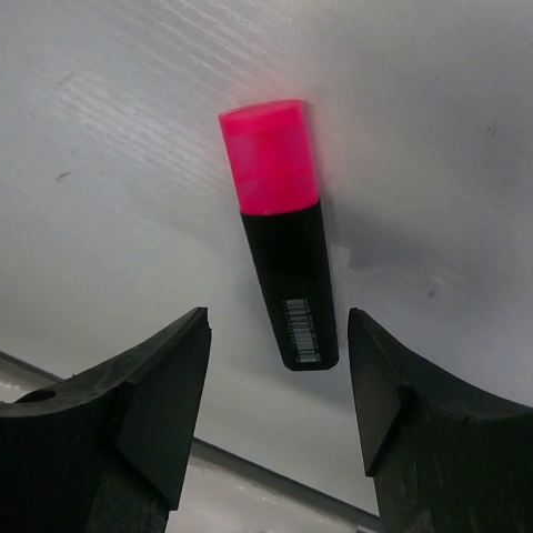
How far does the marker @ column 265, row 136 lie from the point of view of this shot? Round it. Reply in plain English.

About 0.13 m.

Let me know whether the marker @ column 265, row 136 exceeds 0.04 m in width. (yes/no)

no

